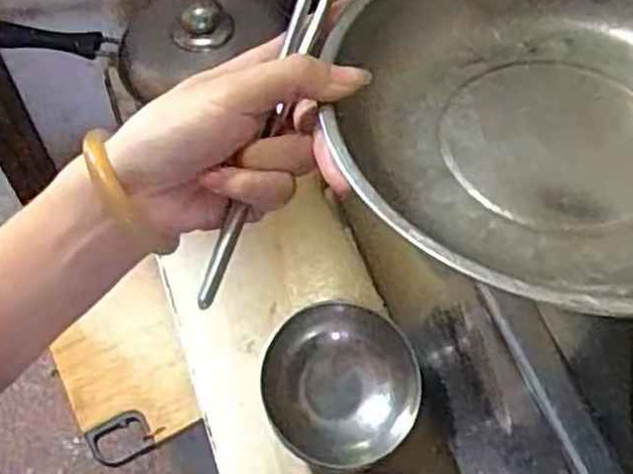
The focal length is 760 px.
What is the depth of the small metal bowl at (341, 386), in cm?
55.6
